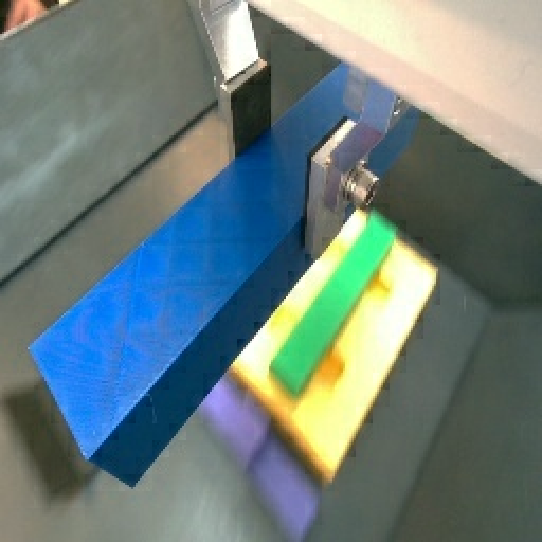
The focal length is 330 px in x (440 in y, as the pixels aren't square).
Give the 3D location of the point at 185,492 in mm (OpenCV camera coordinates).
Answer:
(-88, 183, 361)

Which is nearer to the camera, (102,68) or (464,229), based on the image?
(464,229)

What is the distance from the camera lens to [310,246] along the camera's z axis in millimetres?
128

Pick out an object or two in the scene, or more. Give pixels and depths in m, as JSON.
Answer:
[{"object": "board", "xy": [386, 350], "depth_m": 0.372}]

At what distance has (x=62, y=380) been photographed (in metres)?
0.10

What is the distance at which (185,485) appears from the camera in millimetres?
363

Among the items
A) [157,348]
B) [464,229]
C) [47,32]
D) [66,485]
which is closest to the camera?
[157,348]

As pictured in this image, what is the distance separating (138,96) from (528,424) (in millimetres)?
635

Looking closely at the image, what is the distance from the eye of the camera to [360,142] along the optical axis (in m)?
0.11

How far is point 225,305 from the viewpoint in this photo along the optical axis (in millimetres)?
108

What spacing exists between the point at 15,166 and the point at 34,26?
161 mm

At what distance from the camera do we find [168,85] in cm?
59.1

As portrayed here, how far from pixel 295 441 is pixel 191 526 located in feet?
0.42

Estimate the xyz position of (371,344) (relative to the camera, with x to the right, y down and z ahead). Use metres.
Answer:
(0.121, 0.063, 0.375)

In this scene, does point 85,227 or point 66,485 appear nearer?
point 66,485

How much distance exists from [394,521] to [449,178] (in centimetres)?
31.2

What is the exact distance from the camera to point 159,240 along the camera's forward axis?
4.70 inches

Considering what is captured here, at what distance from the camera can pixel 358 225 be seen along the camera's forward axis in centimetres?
44.8
